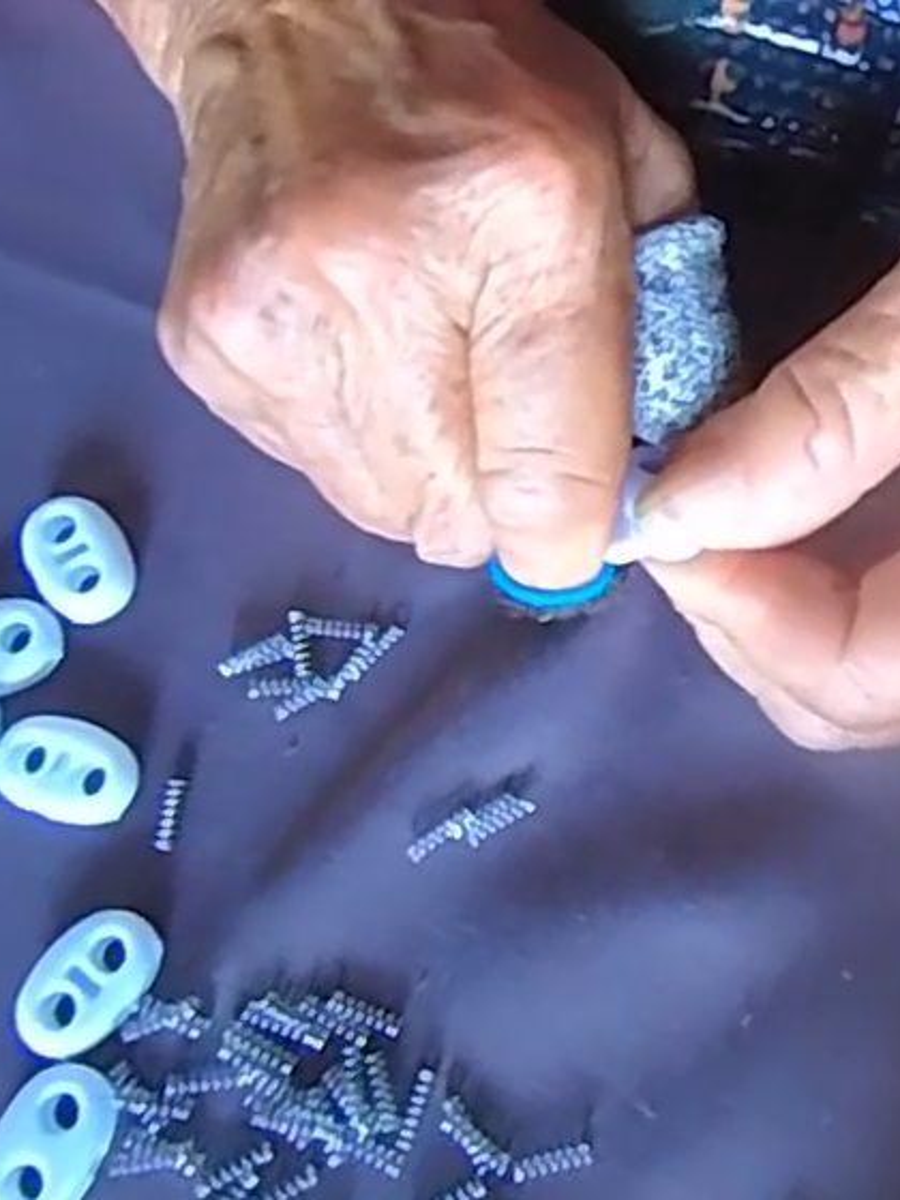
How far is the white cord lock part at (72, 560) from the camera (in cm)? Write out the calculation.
Opposite edges: (78, 496), (78, 625)
Physical span: about 2.2 cm
Apparent span = 625 - 496 = 129 px
Focal length: about 1240 px
Distance from the camera = focal length * physical span / apparent span = 1240 * 2.2 / 129 = 21.1 cm
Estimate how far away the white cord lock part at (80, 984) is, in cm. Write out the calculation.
Opposite edges: (148, 920), (24, 1044)
Physical span: about 2.6 cm
Apparent span = sqrt((148 - 24)^2 + (1044 - 920)^2) = 175 px
Distance from the camera = focal length * physical span / apparent span = 1240 * 2.6 / 175 = 18.4 cm
